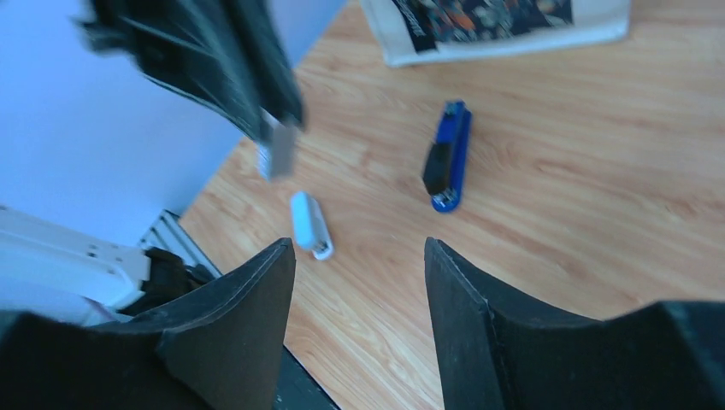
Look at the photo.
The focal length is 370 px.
> Where along the depth axis is the point at x=268, y=138, counting from the camera? No need to be exact.
0.14 meters.
> The point at x=675, y=361 — depth? No need to be exact.
0.03 meters.
> what depth is the point at x=124, y=102 at
No need to be exact.
0.65 meters.
> Work out which of the point at x=639, y=140 and the point at x=470, y=338 is closer to the camera.
The point at x=470, y=338.
> At what distance from the camera does the point at x=426, y=194 appear? No need to be exact.
0.49 meters.
